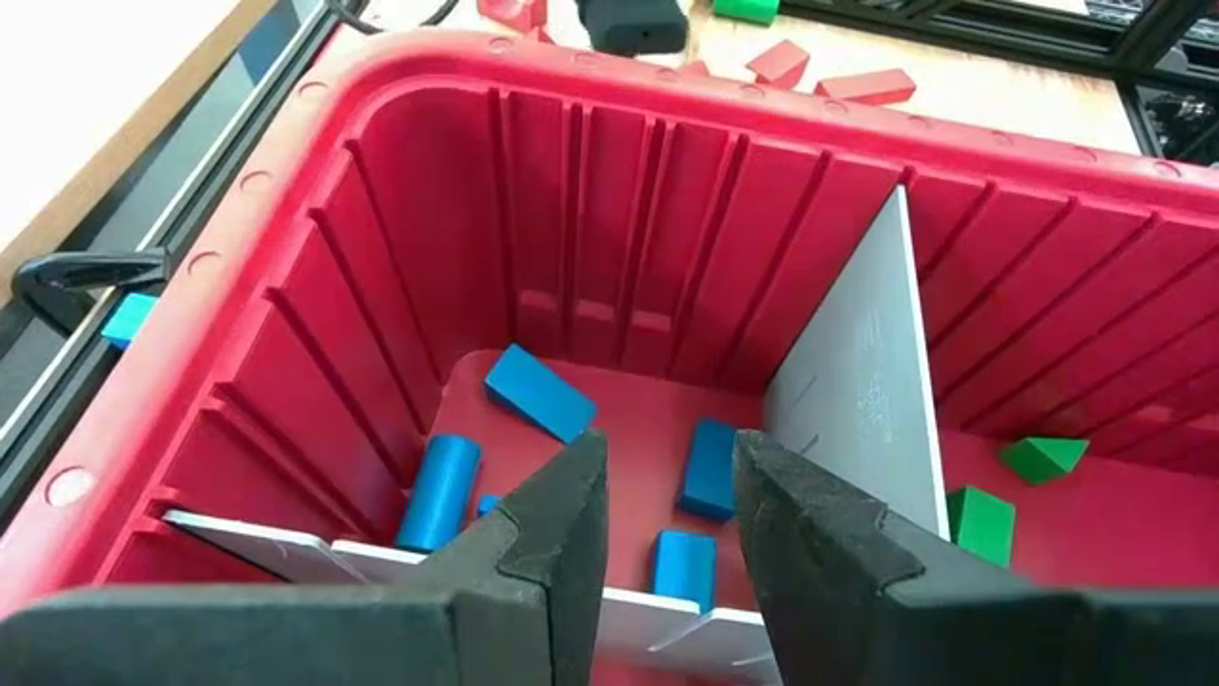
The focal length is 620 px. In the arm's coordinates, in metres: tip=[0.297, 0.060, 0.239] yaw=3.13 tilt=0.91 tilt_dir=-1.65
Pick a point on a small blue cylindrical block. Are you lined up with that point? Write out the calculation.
Small blue cylindrical block: at (442, 488)
Spot straight below the gripper: (592, 636)
Error right in the picture ≈ -0.080 m
Error up in the picture ≈ 0.064 m
Picture right, in the arm's axes = (cos(yaw), sin(yaw)) = (cos(3.13), sin(3.13)) = (-1.000, 0.012)
Picture up, in the arm's axes = (-sin(yaw), cos(yaw)) = (-0.012, -1.000)
Move = error right × picture right + error up × picture up = -0.080 × (-1.000, 0.012) + 0.064 × (-0.012, -1.000) = (0.079, -0.065) m
New position = tip + move = (0.297, 0.060) + (0.079, -0.065) = (0.376, -0.005) m
Distance to move = √(0.079² + (-0.065)²) = 0.102 m
Lined up (within 0.02 m)? 0.102 ≥ 0.02, so no
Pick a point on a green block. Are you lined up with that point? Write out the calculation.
Green block: at (1042, 458)
Spot straight below the gripper: (592, 636)
Error right in the picture ≈ 0.259 m
Error up in the picture ≈ 0.094 m
Picture right, in the arm's axes = (cos(yaw), sin(yaw)) = (cos(3.13), sin(3.13)) = (-1.000, 0.012)
Picture up, in the arm's axes = (-sin(yaw), cos(yaw)) = (-0.012, -1.000)
Move = error right × picture right + error up × picture up = 0.259 × (-1.000, 0.012) + 0.094 × (-0.012, -1.000) = (-0.260, -0.091) m
New position = tip + move = (0.297, 0.060) + (-0.260, -0.091) = (0.037, -0.031) m
Distance to move = √((-0.260)² + (-0.091)²) = 0.275 m
Lined up (within 0.02 m)? 0.275 ≥ 0.02, so no
